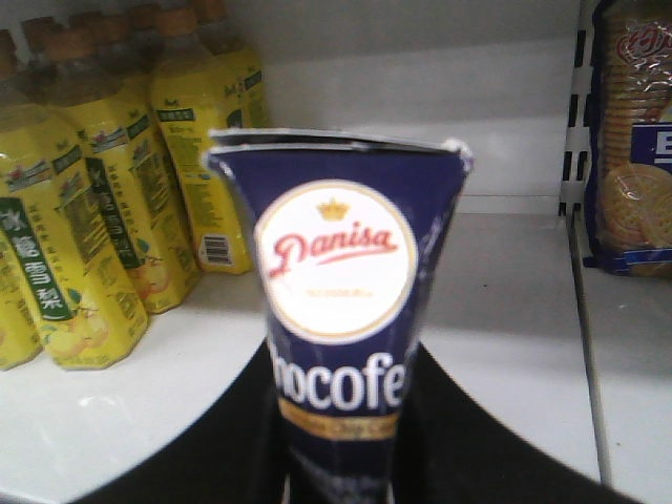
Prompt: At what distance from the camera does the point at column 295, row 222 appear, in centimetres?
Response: Approximately 7.6 centimetres.

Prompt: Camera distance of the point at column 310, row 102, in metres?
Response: 0.489 metres, roughly.

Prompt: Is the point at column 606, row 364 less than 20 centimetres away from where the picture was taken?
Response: no

